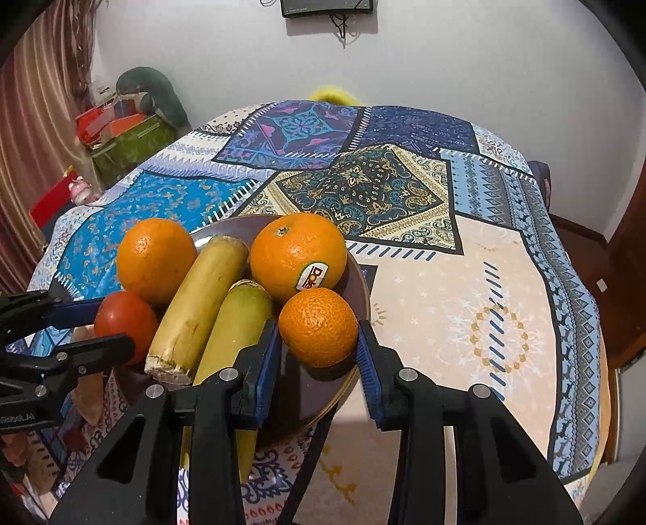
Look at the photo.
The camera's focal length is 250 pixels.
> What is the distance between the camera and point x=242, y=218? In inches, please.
8.7
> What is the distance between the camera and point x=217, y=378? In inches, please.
2.9
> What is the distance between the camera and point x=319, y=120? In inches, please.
16.0
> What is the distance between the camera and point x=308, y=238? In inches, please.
5.6
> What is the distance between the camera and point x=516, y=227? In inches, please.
8.9
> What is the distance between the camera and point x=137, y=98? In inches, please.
35.8
